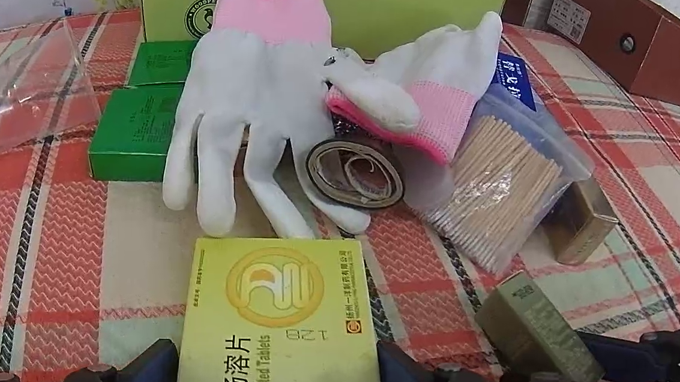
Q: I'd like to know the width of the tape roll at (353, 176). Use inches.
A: About 1.2 in.
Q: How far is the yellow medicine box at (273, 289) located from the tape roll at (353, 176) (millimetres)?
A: About 75 mm.
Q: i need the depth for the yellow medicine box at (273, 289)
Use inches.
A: About 6.0 in.
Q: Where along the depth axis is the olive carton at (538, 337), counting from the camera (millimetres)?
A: About 149 mm.
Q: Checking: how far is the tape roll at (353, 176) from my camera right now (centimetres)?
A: About 19.9 cm.
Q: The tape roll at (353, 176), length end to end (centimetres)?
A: About 4.3 cm.
